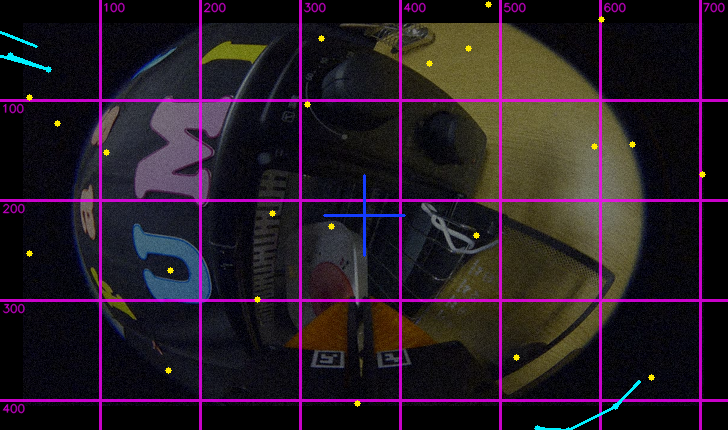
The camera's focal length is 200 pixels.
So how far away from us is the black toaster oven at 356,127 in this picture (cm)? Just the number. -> 7
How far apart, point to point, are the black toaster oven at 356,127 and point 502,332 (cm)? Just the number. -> 21
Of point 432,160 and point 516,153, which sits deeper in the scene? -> point 516,153
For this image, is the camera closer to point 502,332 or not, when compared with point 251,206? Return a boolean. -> False
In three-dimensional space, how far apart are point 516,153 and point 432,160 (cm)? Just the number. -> 11
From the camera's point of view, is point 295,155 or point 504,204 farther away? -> point 504,204
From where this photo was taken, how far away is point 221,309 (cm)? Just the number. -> 47
